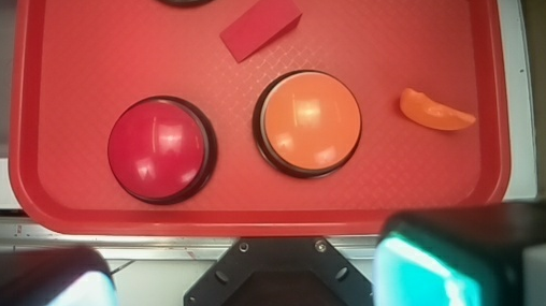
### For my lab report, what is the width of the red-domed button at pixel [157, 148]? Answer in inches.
That'd be about 2.9 inches.

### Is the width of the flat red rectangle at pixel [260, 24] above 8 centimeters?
No.

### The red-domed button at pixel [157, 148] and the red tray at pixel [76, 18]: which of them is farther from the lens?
It's the red tray.

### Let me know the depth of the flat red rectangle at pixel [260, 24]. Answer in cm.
Estimated at 28.9 centimeters.

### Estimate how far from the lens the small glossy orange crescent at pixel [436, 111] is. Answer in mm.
About 277 millimeters.

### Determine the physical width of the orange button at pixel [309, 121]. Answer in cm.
Best guess: 7.5 centimeters.

